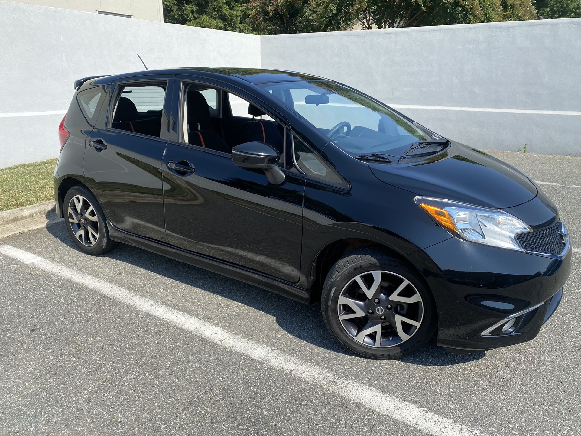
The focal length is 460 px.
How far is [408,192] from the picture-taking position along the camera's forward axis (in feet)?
8.61

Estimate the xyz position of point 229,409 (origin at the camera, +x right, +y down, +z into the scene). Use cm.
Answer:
(-32, 101, 245)

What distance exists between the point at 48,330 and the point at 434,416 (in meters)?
2.56

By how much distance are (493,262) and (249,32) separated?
27228 mm

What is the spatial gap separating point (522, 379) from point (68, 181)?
4007 mm

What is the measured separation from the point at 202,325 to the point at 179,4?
101 feet

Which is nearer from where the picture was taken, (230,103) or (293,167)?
(293,167)

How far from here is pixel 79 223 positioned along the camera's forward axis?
4.37 metres

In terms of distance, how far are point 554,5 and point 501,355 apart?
39.2 meters

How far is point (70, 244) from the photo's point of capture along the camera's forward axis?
186 inches

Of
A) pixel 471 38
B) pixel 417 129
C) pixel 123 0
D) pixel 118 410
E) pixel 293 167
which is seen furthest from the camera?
pixel 123 0

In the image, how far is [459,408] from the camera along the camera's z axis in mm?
2439

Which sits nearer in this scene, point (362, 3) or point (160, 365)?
point (160, 365)

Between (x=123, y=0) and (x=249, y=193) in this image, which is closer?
(x=249, y=193)

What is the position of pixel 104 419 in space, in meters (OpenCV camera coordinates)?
(-0.96, 1.04, 2.38)

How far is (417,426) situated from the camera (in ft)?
7.63

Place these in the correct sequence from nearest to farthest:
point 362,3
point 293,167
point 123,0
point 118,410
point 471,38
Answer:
point 118,410 < point 293,167 < point 471,38 < point 123,0 < point 362,3

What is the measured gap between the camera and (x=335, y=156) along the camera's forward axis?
9.36ft

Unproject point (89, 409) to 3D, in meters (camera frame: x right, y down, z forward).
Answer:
(-1.06, 1.01, 2.45)

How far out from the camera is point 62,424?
2346 mm

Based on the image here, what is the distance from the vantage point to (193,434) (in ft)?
7.48

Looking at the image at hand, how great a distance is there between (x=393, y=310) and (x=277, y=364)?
0.77 m

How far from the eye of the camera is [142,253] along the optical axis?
4.51m
